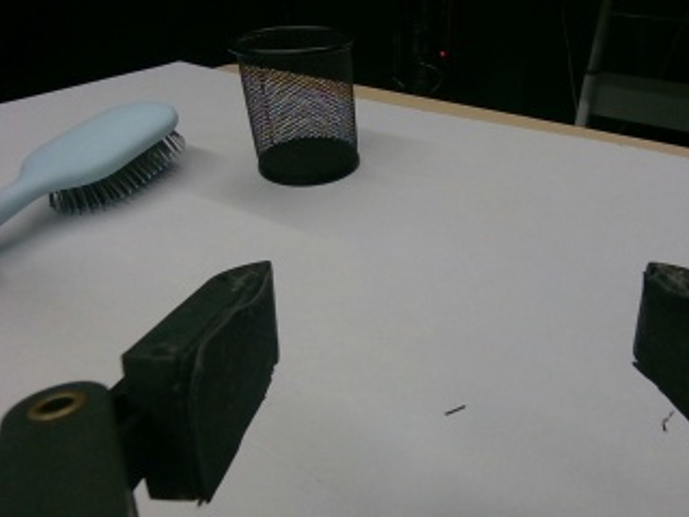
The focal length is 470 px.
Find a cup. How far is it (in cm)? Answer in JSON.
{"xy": [293, 102], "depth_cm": 32.3}
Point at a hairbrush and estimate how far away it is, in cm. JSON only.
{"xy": [97, 147], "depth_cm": 32.3}
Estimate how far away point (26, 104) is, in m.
0.51
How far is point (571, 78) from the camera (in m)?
1.60
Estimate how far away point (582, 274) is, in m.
0.27
